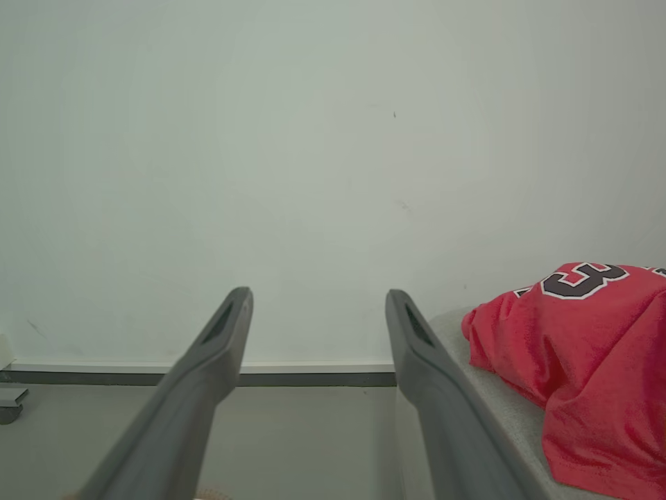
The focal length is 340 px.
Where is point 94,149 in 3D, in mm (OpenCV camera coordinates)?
(-464, -195, 649)

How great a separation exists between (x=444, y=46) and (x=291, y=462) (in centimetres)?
78.3

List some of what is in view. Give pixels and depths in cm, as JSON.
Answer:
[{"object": "clothing", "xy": [601, 367], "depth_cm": 23.2}]

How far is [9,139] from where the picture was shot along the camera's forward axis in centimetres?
64.8

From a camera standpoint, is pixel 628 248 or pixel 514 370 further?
pixel 628 248

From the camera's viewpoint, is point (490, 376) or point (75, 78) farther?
point (75, 78)

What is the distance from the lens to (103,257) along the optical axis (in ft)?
2.37

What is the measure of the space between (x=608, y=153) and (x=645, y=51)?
16.2cm

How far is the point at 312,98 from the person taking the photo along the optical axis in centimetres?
60.7

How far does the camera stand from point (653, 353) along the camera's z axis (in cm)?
22.7

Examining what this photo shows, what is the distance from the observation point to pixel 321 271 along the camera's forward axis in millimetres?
712

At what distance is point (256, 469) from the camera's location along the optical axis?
0.60 meters

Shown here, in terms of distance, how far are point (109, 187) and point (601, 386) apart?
80.5 centimetres

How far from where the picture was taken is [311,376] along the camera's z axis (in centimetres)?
79.3

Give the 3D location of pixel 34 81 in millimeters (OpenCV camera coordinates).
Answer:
(-555, -314, 612)

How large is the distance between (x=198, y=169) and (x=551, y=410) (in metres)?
0.65

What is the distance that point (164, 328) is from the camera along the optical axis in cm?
77.5

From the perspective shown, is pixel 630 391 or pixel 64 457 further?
pixel 64 457
